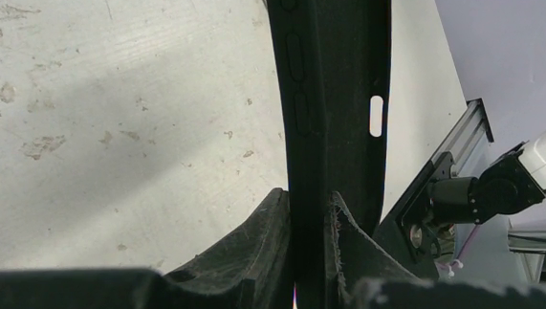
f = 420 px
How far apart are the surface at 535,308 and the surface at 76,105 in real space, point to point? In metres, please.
0.269 metres

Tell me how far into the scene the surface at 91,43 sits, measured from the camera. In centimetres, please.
27.0 centimetres

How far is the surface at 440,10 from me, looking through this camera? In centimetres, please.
70.4 centimetres

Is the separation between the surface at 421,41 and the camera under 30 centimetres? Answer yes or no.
No

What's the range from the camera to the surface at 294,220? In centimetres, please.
11.1 centimetres

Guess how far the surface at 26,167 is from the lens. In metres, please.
0.238 metres

